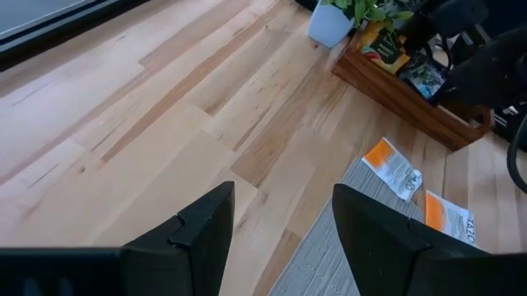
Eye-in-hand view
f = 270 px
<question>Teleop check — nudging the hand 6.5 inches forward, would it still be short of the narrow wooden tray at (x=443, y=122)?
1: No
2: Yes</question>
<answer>2</answer>
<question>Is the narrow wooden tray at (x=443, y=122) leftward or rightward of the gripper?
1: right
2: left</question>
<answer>1</answer>
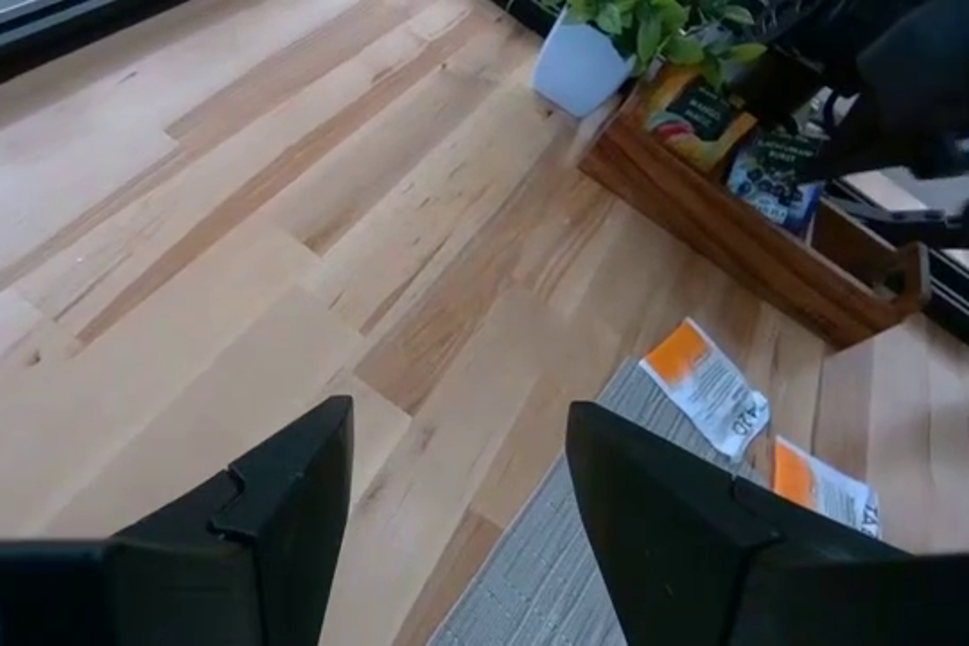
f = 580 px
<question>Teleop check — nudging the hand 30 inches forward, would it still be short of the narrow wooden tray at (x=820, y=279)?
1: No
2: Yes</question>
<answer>1</answer>
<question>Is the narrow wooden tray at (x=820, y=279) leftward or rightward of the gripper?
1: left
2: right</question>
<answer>2</answer>
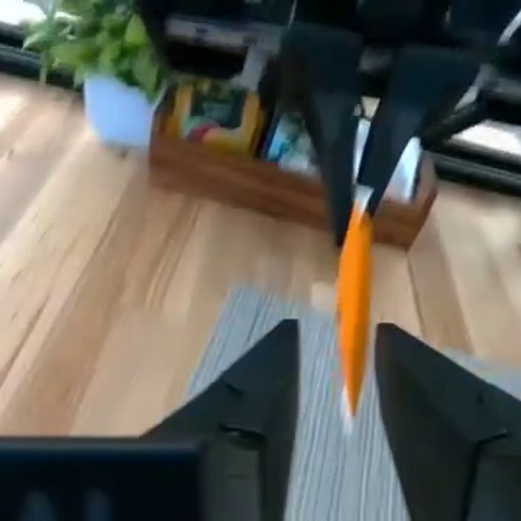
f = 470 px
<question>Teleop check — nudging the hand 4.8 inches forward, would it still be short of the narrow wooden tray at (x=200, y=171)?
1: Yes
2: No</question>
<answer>1</answer>
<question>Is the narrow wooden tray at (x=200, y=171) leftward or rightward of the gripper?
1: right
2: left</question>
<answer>2</answer>
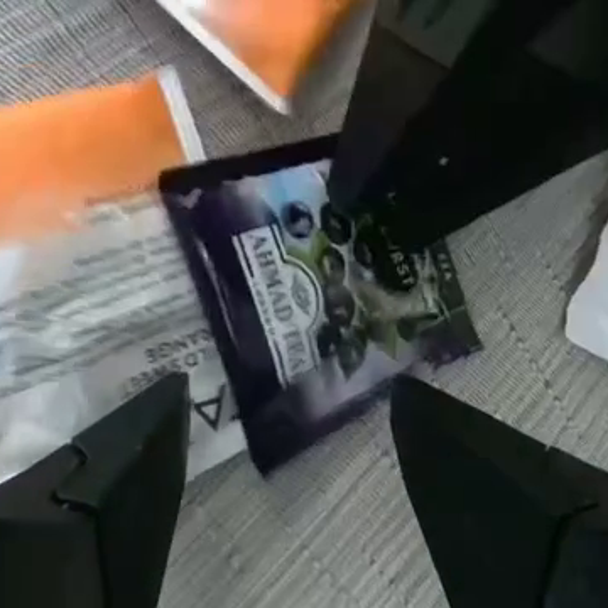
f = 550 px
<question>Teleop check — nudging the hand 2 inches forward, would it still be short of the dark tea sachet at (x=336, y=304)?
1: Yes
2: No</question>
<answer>2</answer>
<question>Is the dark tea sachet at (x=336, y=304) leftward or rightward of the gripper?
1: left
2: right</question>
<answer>2</answer>
